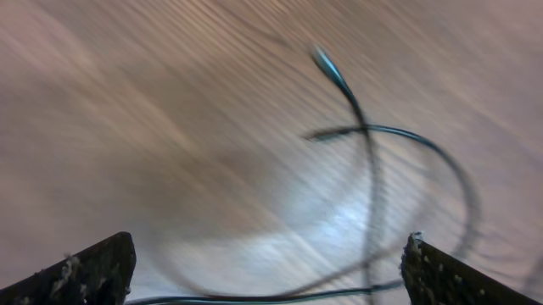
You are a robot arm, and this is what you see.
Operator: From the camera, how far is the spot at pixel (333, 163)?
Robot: 25.2 cm
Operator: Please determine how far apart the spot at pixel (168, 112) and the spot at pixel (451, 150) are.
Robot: 27.0 cm
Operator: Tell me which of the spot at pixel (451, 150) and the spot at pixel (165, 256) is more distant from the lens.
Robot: the spot at pixel (451, 150)
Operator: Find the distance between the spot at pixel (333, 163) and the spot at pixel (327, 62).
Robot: 9.5 cm
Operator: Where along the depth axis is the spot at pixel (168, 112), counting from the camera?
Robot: 23.4 cm
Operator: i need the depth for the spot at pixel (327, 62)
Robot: 25.6 cm
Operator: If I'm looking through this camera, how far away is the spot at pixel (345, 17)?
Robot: 26.1 cm
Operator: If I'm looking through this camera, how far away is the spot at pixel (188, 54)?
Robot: 23.9 cm
